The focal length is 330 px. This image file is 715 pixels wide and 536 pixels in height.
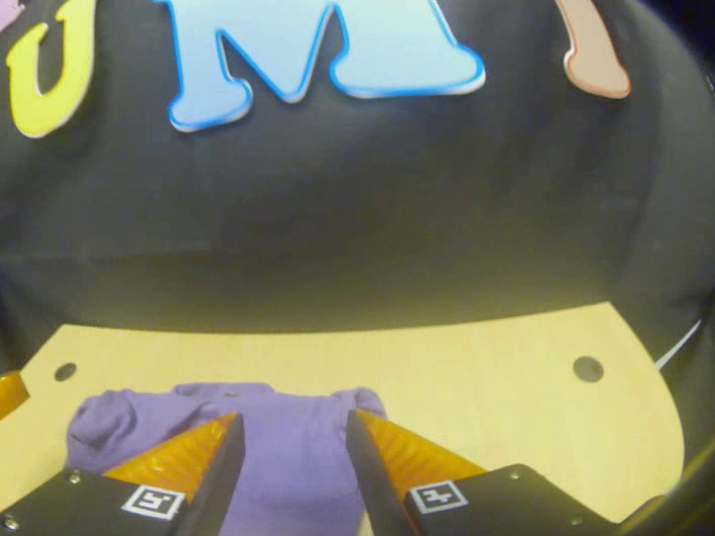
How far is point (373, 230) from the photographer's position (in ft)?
0.781

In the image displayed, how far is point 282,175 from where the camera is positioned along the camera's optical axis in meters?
0.209

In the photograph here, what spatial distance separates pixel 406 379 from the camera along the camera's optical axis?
0.725 ft

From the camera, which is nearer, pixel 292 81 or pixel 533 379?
pixel 292 81

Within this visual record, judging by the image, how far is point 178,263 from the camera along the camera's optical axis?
0.831 ft

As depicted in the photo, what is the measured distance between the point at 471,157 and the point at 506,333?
159 millimetres

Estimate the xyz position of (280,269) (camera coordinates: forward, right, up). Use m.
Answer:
(0.258, -0.062, -0.001)

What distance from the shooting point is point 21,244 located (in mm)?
241

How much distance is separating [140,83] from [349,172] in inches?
6.74

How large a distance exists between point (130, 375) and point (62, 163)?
238 mm

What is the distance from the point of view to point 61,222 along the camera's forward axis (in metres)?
0.222

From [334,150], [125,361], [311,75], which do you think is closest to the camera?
[311,75]

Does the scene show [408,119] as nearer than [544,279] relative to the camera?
Yes

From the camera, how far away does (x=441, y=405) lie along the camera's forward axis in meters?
0.197

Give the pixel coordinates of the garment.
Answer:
[291, 475]

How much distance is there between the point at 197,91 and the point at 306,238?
0.147 m

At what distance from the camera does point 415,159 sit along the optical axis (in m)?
0.205

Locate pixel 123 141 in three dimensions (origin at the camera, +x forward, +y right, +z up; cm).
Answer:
(18.1, -17.1, 11.3)
